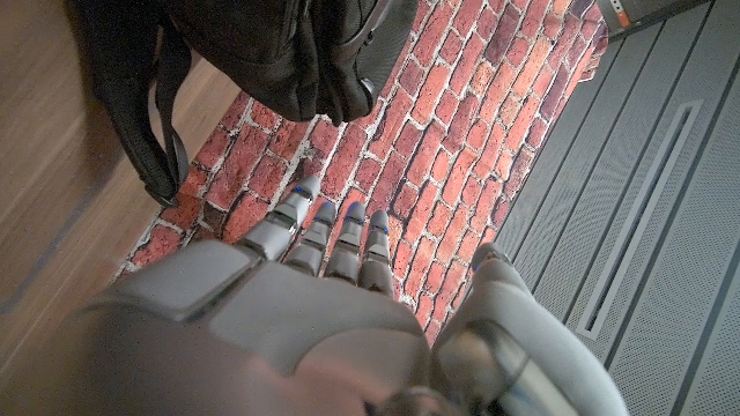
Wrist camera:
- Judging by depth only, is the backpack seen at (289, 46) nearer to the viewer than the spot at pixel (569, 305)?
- yes
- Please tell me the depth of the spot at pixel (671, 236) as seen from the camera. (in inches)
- 43.6 in
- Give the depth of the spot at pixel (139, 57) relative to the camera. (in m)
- 0.222 m
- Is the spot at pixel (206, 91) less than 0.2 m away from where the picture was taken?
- no
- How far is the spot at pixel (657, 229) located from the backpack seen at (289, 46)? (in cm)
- 165.4 cm
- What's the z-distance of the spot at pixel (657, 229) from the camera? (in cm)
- 115.4 cm
